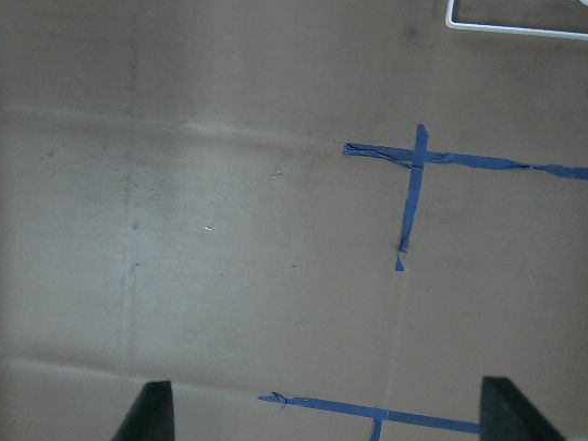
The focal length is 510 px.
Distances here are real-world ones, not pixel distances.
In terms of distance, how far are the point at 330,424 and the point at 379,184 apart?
231mm

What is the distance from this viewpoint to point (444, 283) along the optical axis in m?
0.45

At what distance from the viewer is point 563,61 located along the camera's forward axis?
0.40 m

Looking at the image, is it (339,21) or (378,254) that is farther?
(378,254)

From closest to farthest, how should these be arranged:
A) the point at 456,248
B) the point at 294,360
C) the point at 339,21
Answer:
the point at 339,21 → the point at 456,248 → the point at 294,360

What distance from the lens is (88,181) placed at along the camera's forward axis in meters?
0.46

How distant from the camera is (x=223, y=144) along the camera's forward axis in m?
0.44

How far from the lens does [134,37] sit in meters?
0.43

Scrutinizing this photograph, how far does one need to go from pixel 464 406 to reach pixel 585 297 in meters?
0.14

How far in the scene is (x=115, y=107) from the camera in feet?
1.46

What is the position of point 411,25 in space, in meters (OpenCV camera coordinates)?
(0.095, -0.158, 0.407)

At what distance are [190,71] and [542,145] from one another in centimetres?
30.1

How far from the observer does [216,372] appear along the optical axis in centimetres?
48.5

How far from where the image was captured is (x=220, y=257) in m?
0.46

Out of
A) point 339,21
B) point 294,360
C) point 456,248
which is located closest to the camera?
point 339,21

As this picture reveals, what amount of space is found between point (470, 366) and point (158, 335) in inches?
11.37

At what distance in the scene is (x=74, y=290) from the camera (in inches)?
19.00

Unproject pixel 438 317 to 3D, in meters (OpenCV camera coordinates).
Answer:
(0.128, 0.086, 0.452)

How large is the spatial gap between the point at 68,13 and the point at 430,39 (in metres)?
0.31

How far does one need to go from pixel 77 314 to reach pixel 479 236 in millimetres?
378

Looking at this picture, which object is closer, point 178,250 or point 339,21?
point 339,21

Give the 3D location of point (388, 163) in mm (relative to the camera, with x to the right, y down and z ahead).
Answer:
(80, -48, 430)

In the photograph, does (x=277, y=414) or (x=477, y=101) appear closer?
(x=477, y=101)
